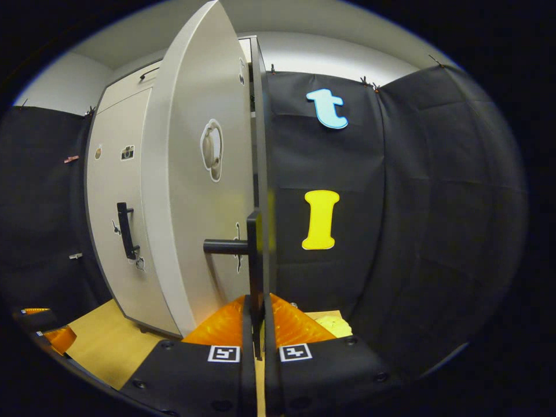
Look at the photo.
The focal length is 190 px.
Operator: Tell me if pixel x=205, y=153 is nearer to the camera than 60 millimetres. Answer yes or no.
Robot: No
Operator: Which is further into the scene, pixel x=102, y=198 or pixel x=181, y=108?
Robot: pixel x=102, y=198
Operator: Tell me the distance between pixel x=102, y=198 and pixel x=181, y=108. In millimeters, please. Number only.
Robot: 432
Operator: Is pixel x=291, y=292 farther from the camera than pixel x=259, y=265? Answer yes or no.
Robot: Yes
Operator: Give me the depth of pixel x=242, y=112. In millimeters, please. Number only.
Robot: 210
